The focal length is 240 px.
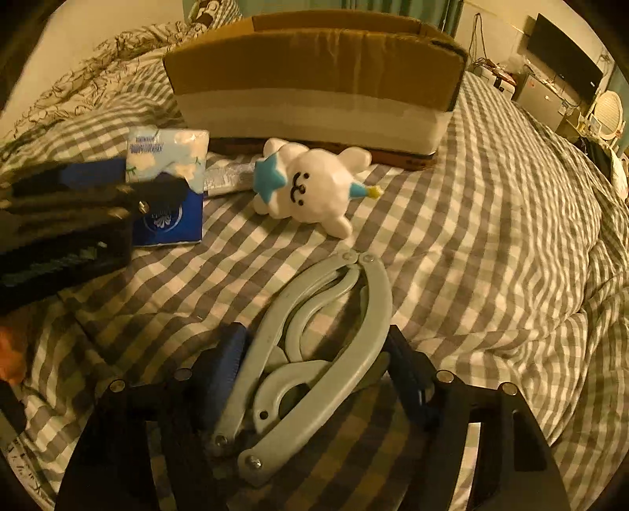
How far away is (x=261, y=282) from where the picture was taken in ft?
0.43

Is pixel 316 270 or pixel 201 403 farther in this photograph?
pixel 316 270

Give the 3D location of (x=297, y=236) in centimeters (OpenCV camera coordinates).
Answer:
(-1.1, -1.7, 15.2)

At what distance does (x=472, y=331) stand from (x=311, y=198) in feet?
0.38

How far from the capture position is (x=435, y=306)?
4.69 inches

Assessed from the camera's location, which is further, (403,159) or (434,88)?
(403,159)

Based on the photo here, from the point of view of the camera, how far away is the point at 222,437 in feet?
0.21

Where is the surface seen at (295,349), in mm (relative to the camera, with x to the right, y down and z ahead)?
(-8, 37, 101)

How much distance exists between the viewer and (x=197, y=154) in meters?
0.12

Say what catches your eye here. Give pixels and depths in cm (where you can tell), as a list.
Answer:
- folded grey hanger [314,346]
- white plush toy [310,184]: 12.4 cm

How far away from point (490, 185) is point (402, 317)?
144 millimetres

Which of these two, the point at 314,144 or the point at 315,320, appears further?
the point at 314,144

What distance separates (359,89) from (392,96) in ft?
0.07

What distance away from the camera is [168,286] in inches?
5.12

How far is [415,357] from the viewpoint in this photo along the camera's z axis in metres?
0.08

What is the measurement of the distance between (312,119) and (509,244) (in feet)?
0.55

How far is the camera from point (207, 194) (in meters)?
0.16

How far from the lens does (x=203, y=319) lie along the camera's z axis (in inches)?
4.86
